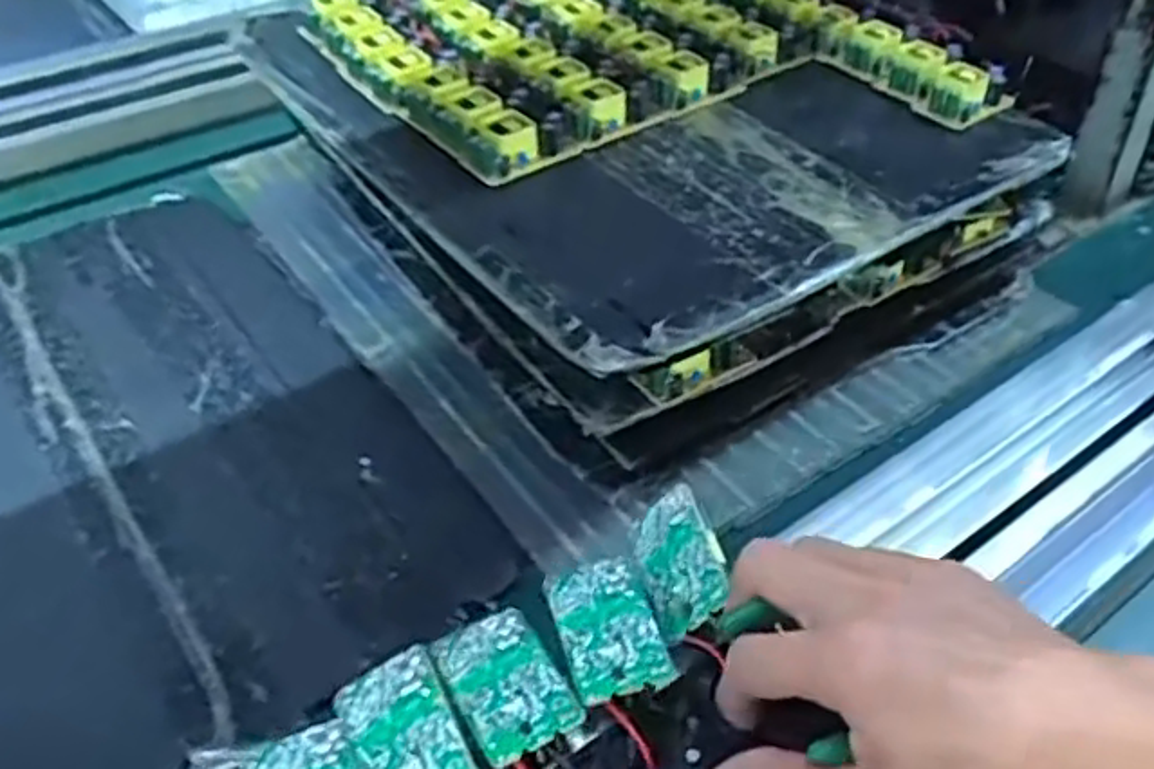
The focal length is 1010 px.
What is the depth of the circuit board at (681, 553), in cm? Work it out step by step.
Edge pixels: (657, 499), (707, 622)
Physical size ~ 5.6 cm
Size in the image = sqrt((707 - 657)**2 + (622 - 499)**2) = 133 px
Distance from the camera = focal length * physical size / size in the image = 1010 * 5.6 / 133 = 42.5 cm
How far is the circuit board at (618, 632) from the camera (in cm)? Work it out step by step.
Edge pixels: (589, 565), (631, 694)
Physical size ~ 5.5 cm
Size in the image = sqrt((631 - 589)**2 + (694 - 565)**2) = 136 px
Distance from the camera = focal length * physical size / size in the image = 1010 * 5.5 / 136 = 40.8 cm
